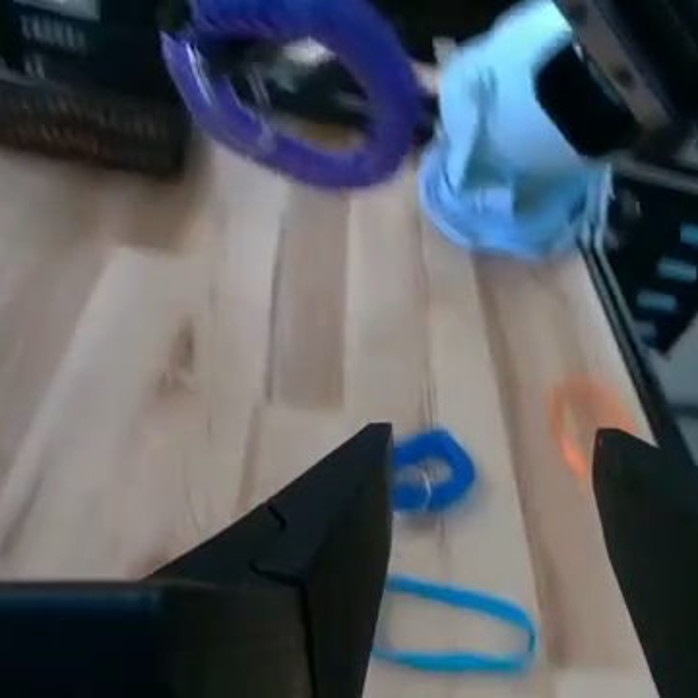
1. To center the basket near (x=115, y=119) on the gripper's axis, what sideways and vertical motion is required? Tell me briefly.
Move 20.6 centimeters left and 6.0 centimeters up.
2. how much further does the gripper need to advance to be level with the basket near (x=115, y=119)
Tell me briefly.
30.6 centimeters along the approach axis.
